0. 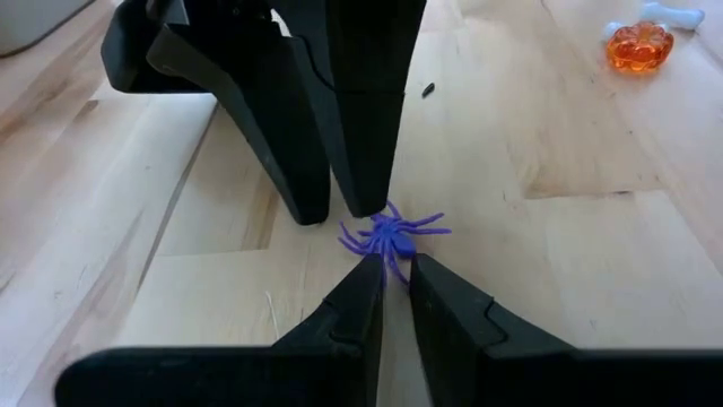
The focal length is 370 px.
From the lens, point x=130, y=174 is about 16.2 cm away.
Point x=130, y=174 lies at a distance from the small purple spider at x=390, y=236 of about 12.3 cm.
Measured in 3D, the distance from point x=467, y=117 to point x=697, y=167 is 7.9 cm.
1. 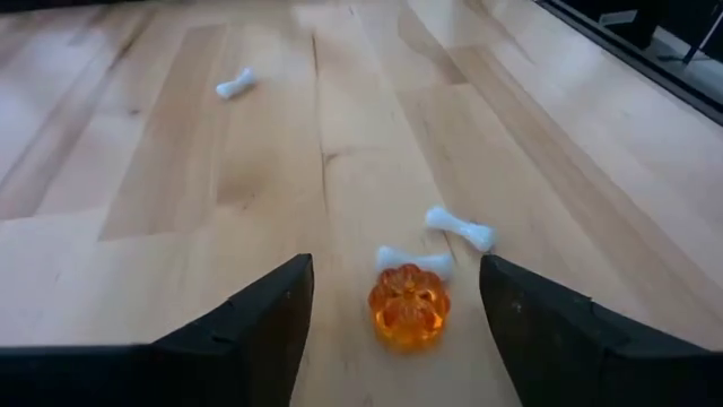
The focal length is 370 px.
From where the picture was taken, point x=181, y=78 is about 22.5 cm away.
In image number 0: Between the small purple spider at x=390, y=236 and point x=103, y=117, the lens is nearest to the small purple spider at x=390, y=236.
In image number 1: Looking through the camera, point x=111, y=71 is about 23.7 cm away.
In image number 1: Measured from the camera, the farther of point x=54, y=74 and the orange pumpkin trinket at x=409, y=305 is point x=54, y=74.
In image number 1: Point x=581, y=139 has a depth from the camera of 16.6 cm.
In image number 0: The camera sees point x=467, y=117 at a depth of 15.2 cm.
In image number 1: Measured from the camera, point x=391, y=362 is 10.1 cm away.
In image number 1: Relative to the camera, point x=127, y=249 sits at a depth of 13.3 cm.
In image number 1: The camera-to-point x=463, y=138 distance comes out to 17.1 cm.
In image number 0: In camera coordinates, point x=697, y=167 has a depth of 12.0 cm.
